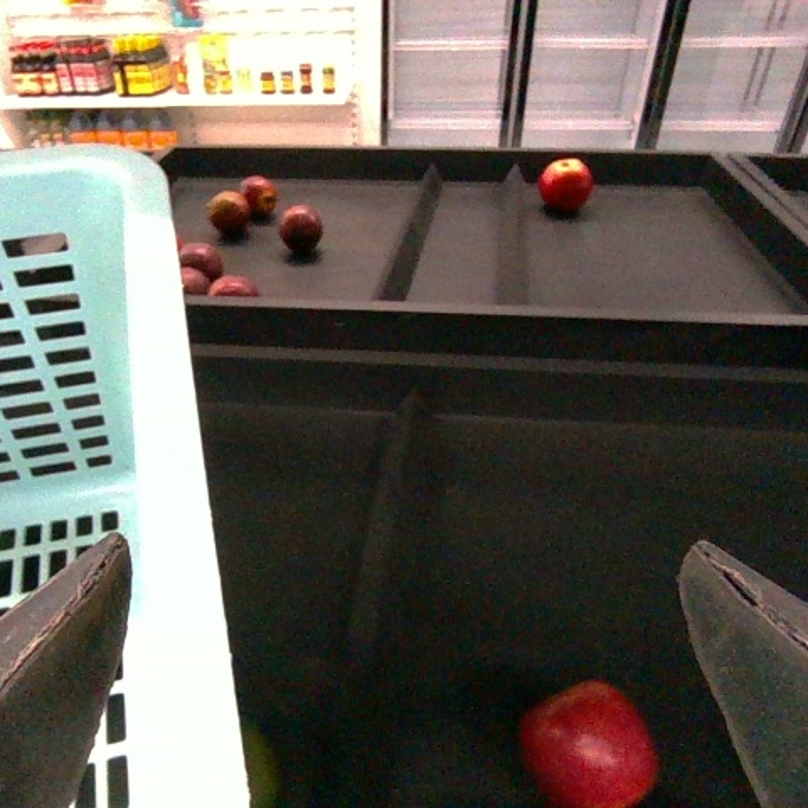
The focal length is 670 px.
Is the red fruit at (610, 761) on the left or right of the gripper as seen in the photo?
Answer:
right
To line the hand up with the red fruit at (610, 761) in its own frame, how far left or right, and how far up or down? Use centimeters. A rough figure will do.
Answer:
right: 14 and down: 30
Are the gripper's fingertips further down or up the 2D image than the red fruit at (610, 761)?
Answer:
up
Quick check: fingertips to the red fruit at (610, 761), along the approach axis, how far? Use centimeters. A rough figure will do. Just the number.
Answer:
16
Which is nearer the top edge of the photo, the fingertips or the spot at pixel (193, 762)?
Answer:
the fingertips
